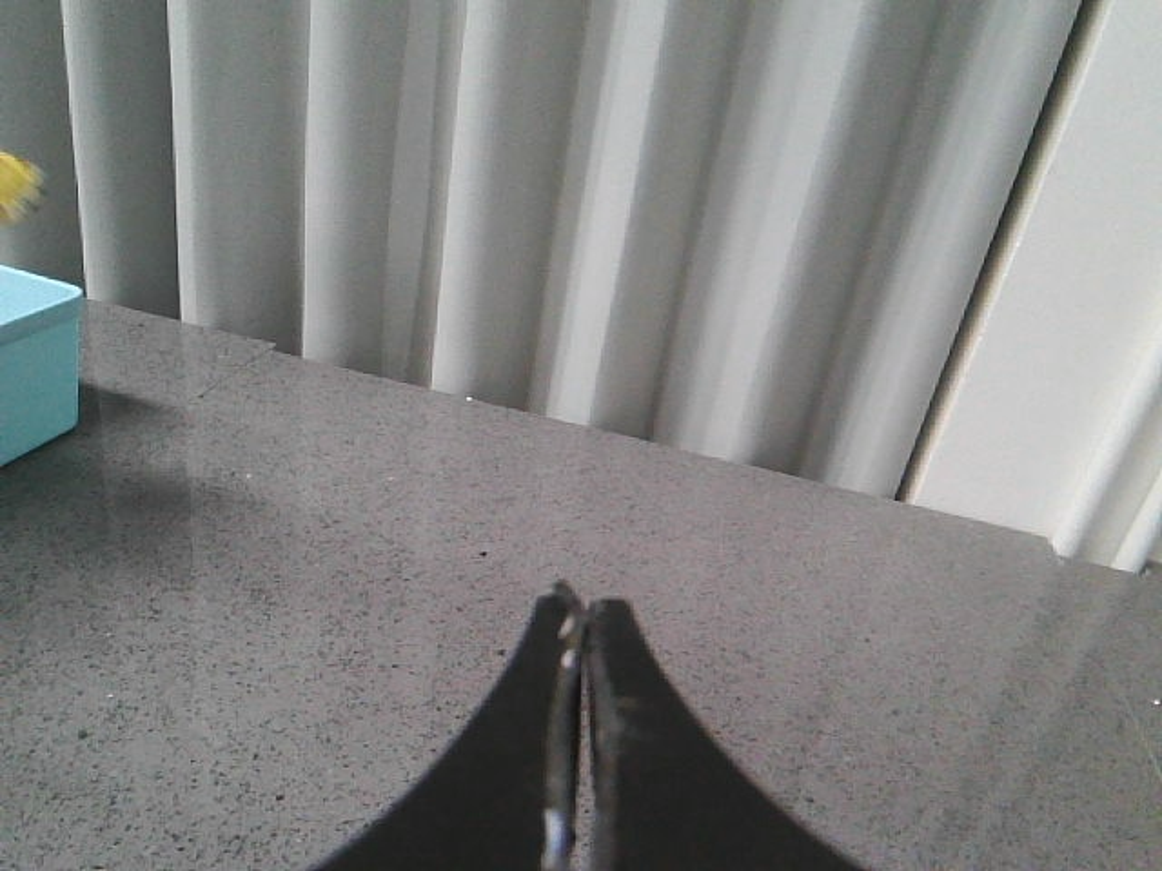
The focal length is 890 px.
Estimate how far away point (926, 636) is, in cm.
57.8
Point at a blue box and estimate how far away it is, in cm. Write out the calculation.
Position in the image: (39, 307)
Endpoints: (40, 276), (40, 443)
Size in the image = 443 - 276 = 167 px
Physical size ~ 11.2 cm
Distance from the camera = focal length * physical size / size in the image = 890 * 11.2 / 167 = 59.7 cm
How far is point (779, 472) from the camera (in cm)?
74.5
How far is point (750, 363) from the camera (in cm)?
71.2
